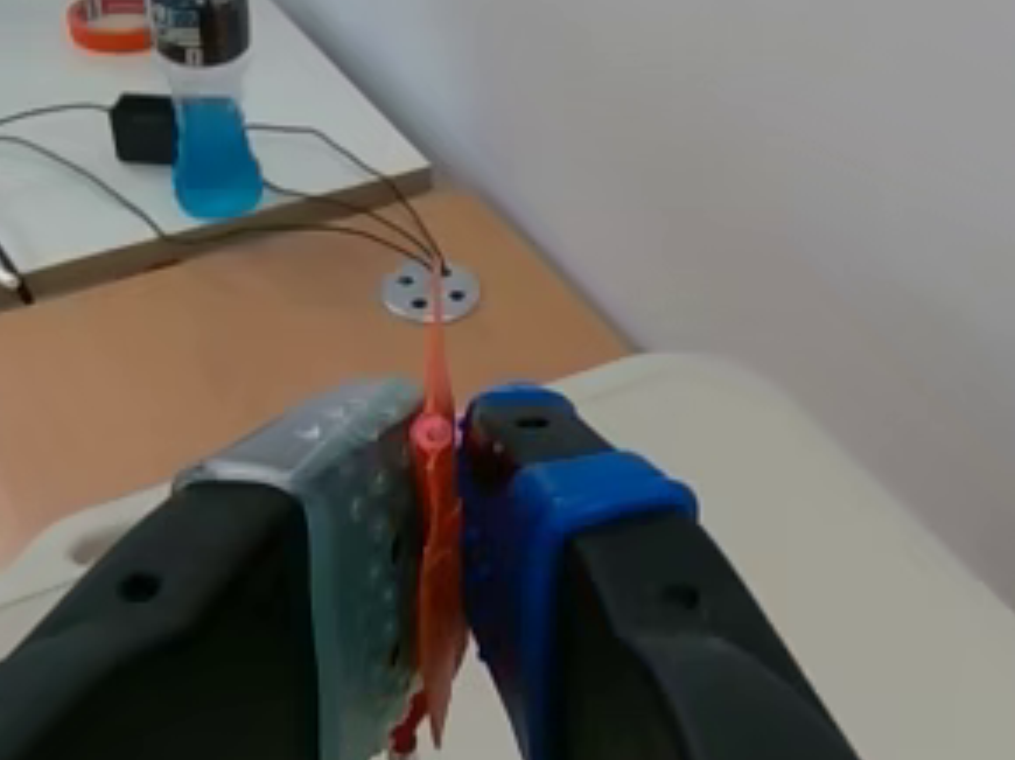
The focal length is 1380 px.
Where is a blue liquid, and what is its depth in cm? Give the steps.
Pixel: (218, 176)
Endpoints: (218, 99), (218, 218)
Apparent size = 218 - 99 = 119 px
Physical size ≈ 9.3 cm
Depth = focal length · physical size / apparent size = 1380 · 9.3 / 119 = 107.8 cm
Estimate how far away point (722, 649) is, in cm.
8.4
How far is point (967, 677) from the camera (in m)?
0.53
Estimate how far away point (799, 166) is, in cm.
79.6
